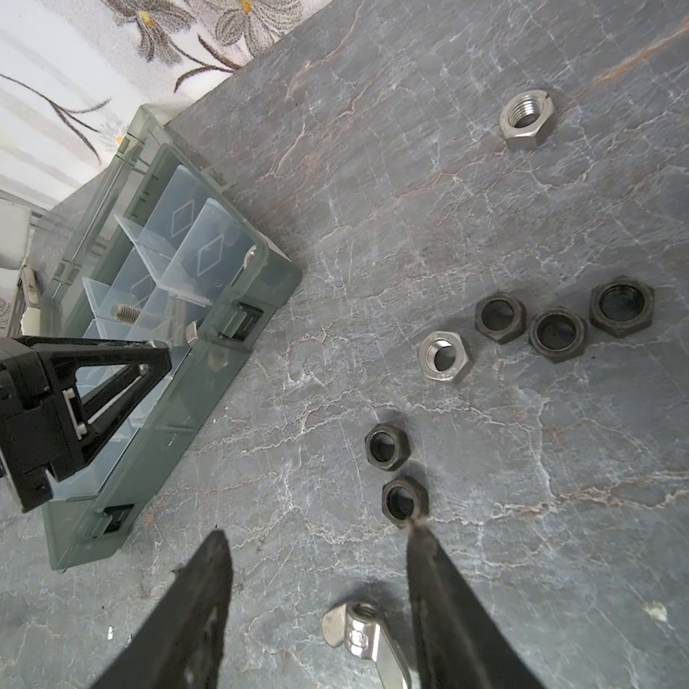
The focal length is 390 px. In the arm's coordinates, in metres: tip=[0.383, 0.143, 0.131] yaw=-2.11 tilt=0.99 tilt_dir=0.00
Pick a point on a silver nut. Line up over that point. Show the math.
Silver nut: at (529, 111)
Spot straight below the gripper: (469, 514)
Error right in the picture: about 0.060 m
Error up in the picture: about 0.186 m
Picture right, in the arm's axes = (cos(yaw), sin(yaw)) = (cos(-2.11), sin(-2.11)) = (-0.513, -0.858)
Picture up, in the arm's axes = (-sin(yaw), cos(yaw)) = (0.858, -0.513)
Move = error right * picture right + error up * picture up = 0.060 * (-0.513, -0.858) + 0.186 * (0.858, -0.513) = (0.129, -0.147) m
New position = tip + move = (0.383, 0.143) + (0.129, -0.147) = (0.512, -0.004) m
Distance to move = sqrt(0.129^2 + (-0.147)^2) = 0.196 m
Already lined up (within 0.02 m)? 0.196 >= 0.02, so no
